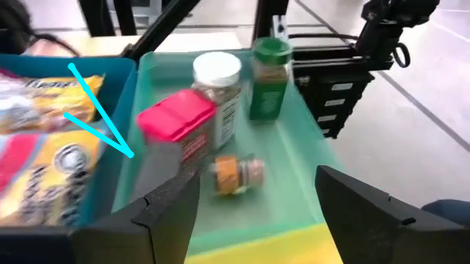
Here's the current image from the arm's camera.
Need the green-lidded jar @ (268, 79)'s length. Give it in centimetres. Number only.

10.5

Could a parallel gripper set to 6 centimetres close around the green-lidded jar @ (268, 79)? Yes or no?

yes

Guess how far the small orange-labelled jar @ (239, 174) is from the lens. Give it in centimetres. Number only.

23.6

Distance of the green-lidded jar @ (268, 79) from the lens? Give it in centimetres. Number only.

27.7

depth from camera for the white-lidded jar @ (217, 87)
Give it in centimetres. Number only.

23.0

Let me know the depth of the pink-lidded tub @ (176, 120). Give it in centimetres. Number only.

21.1

